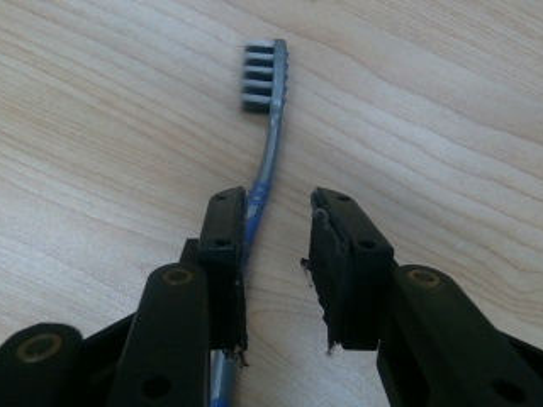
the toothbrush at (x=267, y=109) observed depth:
0.145 m
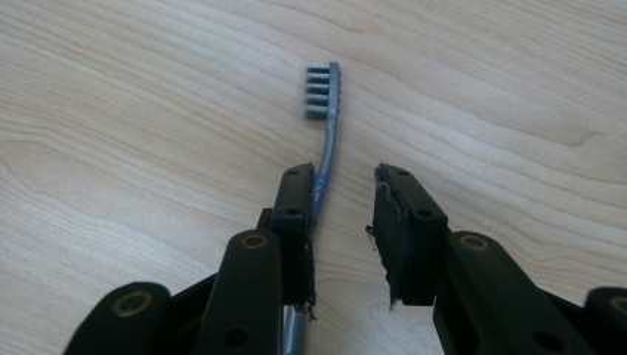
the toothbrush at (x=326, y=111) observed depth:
0.155 m
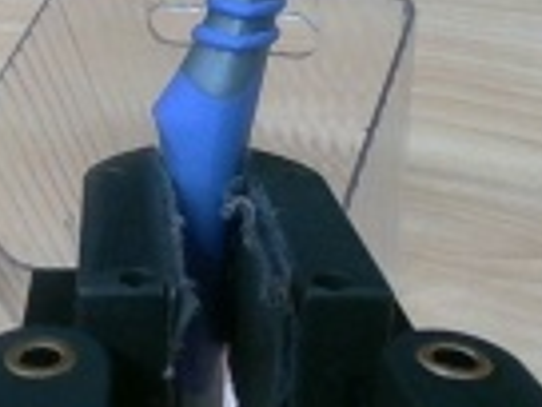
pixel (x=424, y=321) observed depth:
0.304 m
